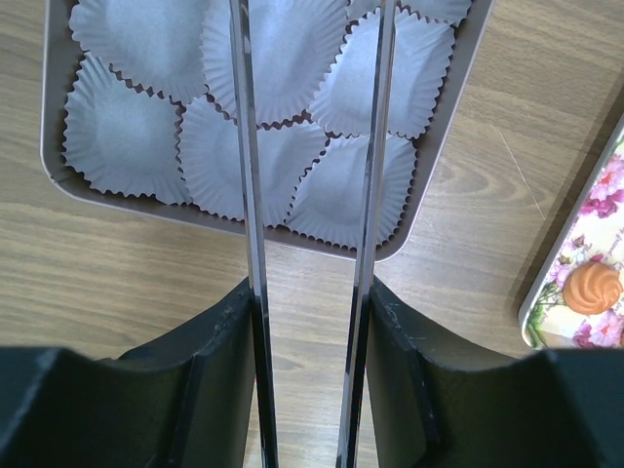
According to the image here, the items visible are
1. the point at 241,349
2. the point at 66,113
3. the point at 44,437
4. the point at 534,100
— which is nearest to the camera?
the point at 44,437

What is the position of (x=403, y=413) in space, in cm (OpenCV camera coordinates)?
(1.8, 3.6, 7.7)

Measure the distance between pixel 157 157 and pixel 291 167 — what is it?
0.240ft

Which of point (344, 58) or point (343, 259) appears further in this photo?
point (343, 259)

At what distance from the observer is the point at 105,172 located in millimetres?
200

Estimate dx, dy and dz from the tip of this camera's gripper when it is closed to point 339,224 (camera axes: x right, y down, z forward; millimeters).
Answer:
(17, -25, 94)

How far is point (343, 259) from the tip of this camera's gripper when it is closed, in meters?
0.120

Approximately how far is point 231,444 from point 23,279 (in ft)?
0.768

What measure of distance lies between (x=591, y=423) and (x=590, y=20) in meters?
0.287

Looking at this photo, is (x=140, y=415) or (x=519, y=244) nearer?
(x=140, y=415)

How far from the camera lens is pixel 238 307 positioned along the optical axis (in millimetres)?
108

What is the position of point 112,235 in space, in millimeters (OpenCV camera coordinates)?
(-132, -1, 247)

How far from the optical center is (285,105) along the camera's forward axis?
0.664ft

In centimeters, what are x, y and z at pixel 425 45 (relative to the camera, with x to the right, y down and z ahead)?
(6.0, -10.4, 20.5)

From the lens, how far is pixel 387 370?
0.094 metres

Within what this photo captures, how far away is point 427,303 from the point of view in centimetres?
28.5

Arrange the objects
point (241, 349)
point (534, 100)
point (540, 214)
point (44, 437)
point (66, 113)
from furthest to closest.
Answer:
point (540, 214), point (534, 100), point (66, 113), point (241, 349), point (44, 437)

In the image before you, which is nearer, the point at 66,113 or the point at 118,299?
the point at 66,113

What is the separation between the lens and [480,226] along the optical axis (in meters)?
0.268

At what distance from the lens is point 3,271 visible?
9.76 inches

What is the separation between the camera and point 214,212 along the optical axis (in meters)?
0.219

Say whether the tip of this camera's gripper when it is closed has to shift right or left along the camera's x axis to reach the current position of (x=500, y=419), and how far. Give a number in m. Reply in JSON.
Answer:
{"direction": "right", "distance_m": 0.023}

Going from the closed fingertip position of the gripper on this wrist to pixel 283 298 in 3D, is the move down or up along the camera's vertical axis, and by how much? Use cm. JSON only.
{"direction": "down", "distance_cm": 2.7}

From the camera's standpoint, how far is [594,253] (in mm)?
279

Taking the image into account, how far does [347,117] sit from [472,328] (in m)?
0.194

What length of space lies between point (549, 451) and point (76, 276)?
11.21 inches

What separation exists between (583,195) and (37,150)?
356 mm
